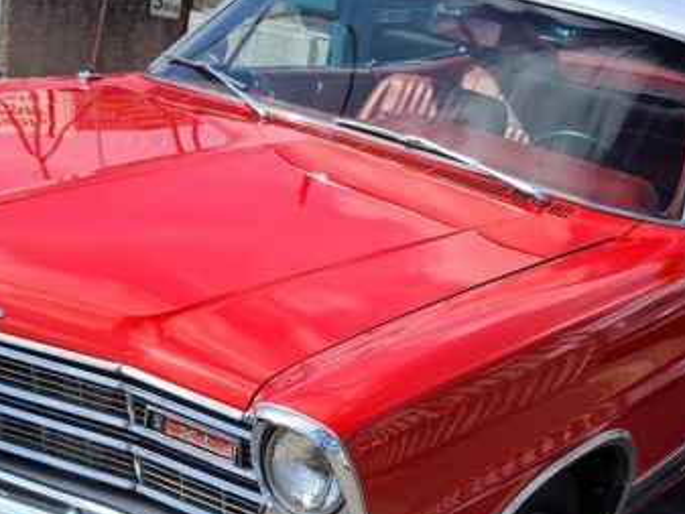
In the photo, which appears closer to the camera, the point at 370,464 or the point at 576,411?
the point at 370,464

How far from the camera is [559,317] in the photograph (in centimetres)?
299

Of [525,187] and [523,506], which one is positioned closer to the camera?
[523,506]

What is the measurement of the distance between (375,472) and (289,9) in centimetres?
235

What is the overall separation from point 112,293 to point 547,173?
143cm

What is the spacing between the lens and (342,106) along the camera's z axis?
404cm

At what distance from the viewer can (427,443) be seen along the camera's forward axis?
2.54m

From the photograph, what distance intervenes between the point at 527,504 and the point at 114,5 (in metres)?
6.48

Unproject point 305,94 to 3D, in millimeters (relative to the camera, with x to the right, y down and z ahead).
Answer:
(-103, -451, 4119)

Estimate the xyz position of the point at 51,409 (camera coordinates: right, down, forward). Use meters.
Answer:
(-0.53, 0.28, 2.67)

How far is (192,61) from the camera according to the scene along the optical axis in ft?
14.5

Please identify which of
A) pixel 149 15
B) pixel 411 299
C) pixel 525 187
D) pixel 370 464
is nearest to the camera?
pixel 370 464

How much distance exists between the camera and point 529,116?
385cm

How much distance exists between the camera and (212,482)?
2543 millimetres

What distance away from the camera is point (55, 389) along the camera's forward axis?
2.66m

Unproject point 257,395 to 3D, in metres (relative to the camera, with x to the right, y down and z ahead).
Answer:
(-0.14, 0.23, 2.45)

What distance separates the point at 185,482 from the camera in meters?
2.59

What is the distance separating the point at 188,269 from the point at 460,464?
26.1 inches

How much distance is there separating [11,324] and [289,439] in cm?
59

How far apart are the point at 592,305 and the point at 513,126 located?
33.9 inches

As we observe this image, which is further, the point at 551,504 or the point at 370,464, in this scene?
the point at 551,504

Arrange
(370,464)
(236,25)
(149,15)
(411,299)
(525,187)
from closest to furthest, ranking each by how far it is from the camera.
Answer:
1. (370,464)
2. (411,299)
3. (525,187)
4. (236,25)
5. (149,15)

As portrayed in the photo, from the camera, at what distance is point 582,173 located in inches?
148
